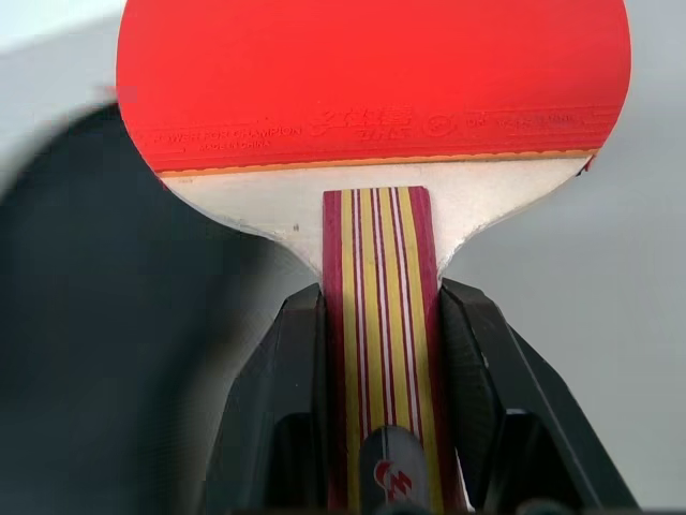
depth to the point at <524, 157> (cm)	10.5
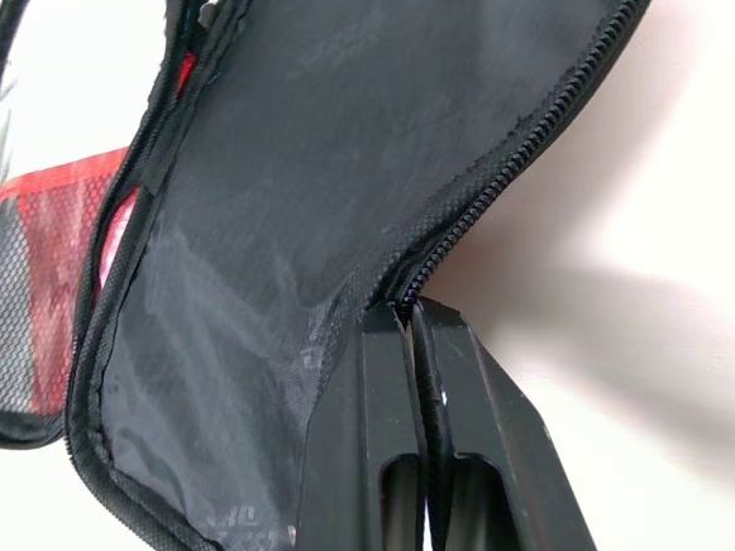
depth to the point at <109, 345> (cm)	16.6
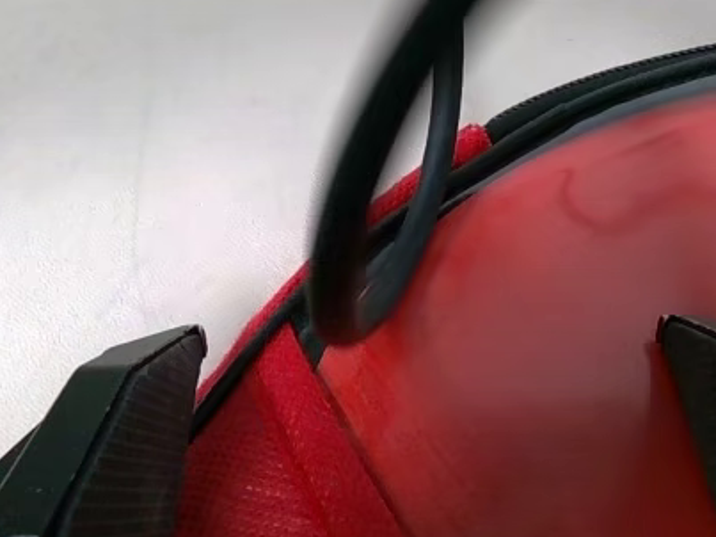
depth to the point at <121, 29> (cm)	16.8
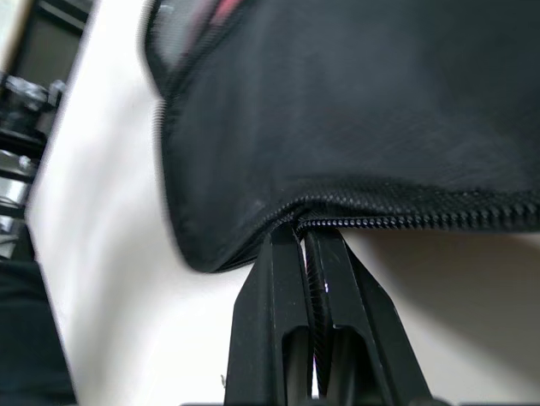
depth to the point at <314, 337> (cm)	6.8
